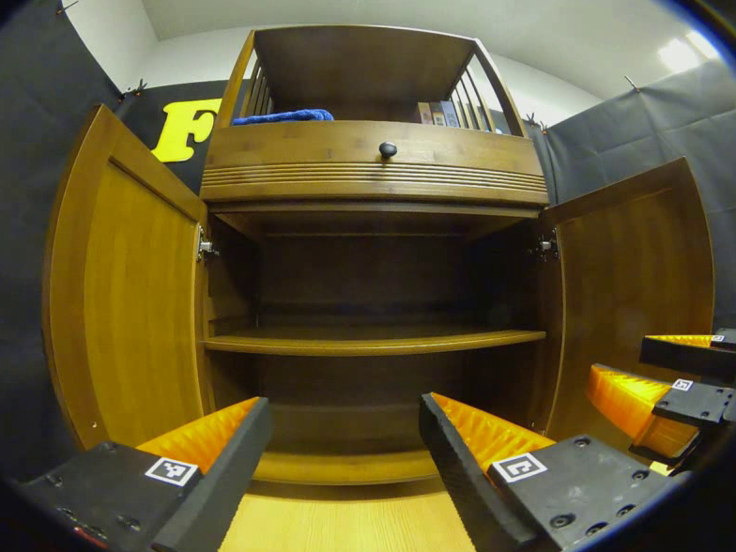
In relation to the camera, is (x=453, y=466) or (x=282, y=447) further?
(x=282, y=447)

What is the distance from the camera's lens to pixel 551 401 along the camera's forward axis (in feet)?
1.23

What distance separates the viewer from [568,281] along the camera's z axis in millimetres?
382

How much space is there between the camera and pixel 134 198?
0.647ft

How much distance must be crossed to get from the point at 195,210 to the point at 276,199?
120 millimetres

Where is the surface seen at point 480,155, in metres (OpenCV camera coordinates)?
(0.192, -0.223, 0.439)

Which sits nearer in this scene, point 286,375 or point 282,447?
point 282,447

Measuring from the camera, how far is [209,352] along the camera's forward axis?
41.5cm

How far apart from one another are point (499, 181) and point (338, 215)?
0.28 metres

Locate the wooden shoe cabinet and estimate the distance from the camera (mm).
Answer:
[370, 172], 418 mm

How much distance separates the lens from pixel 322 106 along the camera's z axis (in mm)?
837

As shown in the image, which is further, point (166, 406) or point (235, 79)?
point (235, 79)

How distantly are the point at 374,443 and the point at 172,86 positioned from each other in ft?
5.17

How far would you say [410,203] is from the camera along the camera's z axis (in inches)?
17.29

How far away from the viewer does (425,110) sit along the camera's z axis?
702 millimetres

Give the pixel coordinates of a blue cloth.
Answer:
[285, 116]

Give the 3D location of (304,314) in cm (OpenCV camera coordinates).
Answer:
(-16.7, 11.9, 78.0)

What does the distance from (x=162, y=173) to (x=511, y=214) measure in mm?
496

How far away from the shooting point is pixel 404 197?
0.42 m
